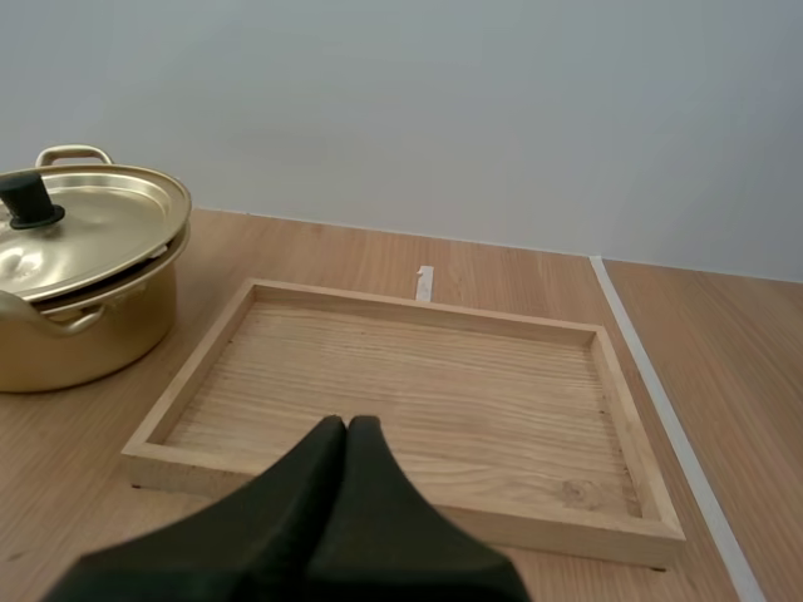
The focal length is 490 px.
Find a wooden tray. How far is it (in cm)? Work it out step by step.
Pixel: (511, 423)
Edges: (174, 381), (652, 450)
Span in the image = sqrt((652 - 174)^2 + (450 - 381)^2) = 483 px
Actual span: about 26.0 cm
Depth = focal length * actual span / span in the image = 490 * 26.0 / 483 = 26.4 cm
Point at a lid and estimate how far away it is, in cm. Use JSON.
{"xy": [82, 222], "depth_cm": 28.6}
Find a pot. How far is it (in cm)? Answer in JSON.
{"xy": [88, 262], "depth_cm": 26.1}
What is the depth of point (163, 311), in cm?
31.3
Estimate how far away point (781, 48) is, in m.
0.371
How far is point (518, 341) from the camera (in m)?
0.347
